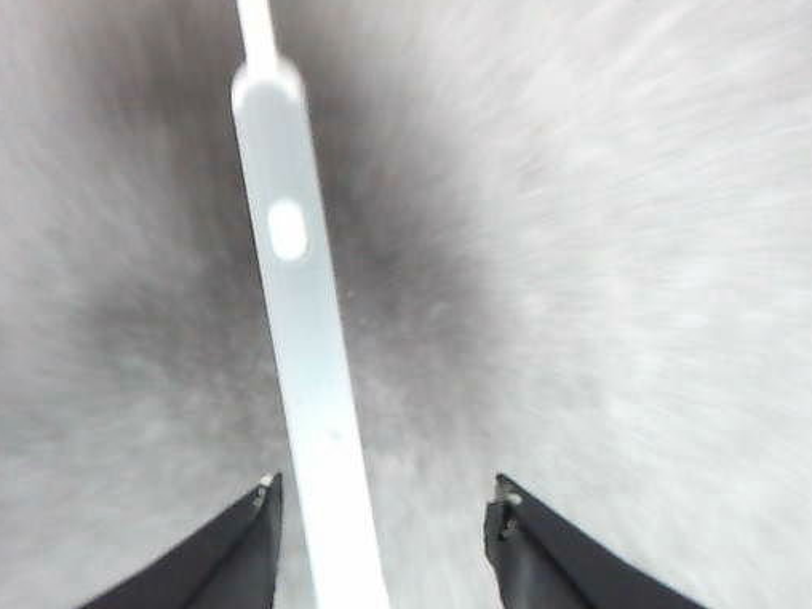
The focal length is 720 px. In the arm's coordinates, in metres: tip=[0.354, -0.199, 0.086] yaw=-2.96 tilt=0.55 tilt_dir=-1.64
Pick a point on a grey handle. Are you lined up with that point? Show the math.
Grey handle: pixel (314, 386)
Spot straight below the gripper: (352, 495)
Error right in the picture ≈ -0.011 m
Error up in the picture ≈ 0.028 m
Picture right, in the arm's axes = (cos(yaw), sin(yaw)) = (cos(-2.96), sin(-2.96)) = (-0.984, -0.181)
Picture up, in the arm's axes = (-sin(yaw), cos(yaw)) = (0.181, -0.984)
Move = error right * picture right + error up * picture up = -0.011 * (-0.984, -0.181) + 0.028 * (0.181, -0.984) = (0.016, -0.026) m
Goal = tip + move = (0.354, -0.199) + (0.016, -0.026) = (0.370, -0.225) m
Distance to move = sqrt(0.016^2 + (-0.026)^2) = 0.031 m
Lined up (within 0.02 m)? 0.031 >= 0.02, so no
